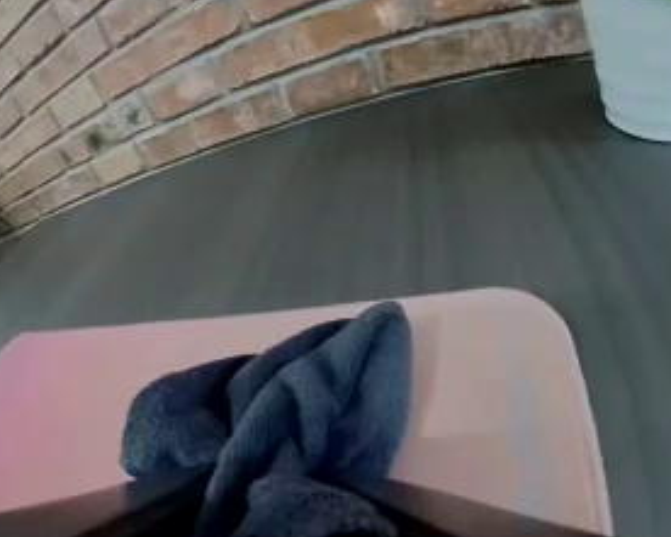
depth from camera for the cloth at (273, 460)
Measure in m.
0.096
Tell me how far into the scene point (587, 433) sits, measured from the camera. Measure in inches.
4.3
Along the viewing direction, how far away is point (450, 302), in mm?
170
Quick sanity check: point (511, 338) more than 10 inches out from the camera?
nope
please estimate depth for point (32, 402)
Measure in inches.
8.1
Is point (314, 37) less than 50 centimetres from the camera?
yep
